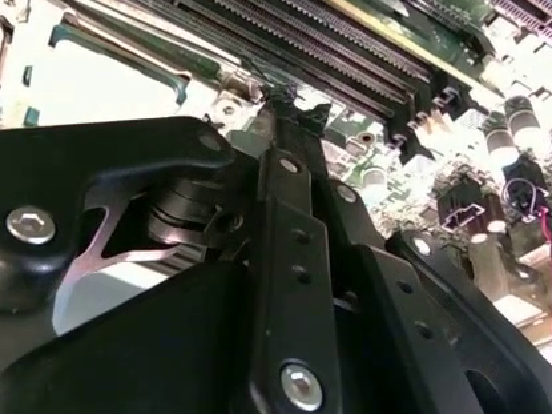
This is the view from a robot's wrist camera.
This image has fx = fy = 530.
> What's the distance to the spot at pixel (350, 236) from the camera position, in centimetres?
11.0 centimetres
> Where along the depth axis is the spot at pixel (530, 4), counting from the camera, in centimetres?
12.4 centimetres
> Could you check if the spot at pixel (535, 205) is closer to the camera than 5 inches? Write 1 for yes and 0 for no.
0
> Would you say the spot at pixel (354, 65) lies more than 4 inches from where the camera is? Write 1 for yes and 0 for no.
1
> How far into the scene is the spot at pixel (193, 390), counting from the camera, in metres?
0.065 metres
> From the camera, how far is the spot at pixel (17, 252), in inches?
2.7 inches
